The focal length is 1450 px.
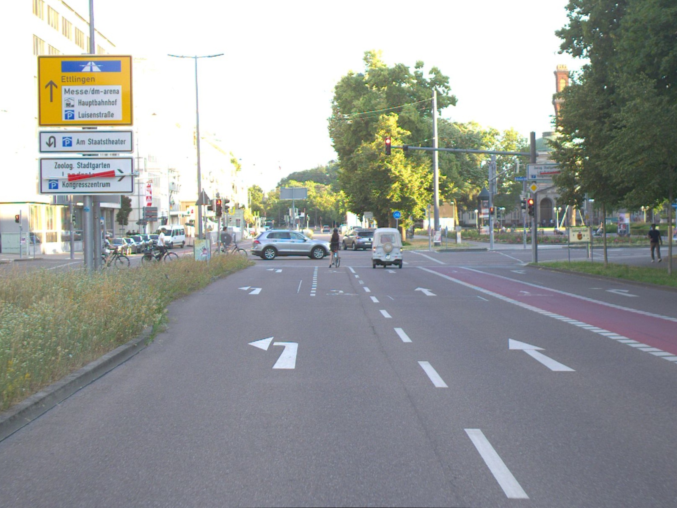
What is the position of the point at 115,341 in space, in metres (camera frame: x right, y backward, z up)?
(-2.57, -16.69, -1.00)

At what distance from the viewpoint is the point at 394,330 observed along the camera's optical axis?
21486mm

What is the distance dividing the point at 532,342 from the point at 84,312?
6251mm

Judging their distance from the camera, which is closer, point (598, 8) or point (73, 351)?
point (73, 351)

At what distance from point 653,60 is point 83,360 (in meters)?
35.8

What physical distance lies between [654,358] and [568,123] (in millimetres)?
39734

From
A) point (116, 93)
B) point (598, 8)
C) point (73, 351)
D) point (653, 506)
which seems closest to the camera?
point (653, 506)

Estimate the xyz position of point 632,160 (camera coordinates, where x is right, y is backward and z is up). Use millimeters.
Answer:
(11101, -54679, 3514)

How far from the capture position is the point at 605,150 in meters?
55.4

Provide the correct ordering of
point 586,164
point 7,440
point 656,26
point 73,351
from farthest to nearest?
1. point 586,164
2. point 656,26
3. point 73,351
4. point 7,440

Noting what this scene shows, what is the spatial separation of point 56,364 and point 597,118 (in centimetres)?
4505

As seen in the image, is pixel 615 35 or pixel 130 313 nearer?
pixel 130 313

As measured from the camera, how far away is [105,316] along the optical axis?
54.5 ft

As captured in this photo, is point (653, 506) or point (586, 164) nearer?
point (653, 506)

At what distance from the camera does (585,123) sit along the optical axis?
2199 inches

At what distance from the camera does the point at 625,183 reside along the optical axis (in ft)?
179

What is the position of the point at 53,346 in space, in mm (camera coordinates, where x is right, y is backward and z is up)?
(-2710, -13819, -871)

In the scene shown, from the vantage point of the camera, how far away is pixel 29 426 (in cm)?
1092

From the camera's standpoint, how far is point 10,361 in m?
12.0

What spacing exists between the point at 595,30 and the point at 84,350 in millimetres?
47035

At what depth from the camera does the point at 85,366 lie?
560 inches

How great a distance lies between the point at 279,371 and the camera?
15.5 metres

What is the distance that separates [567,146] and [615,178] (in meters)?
2.85
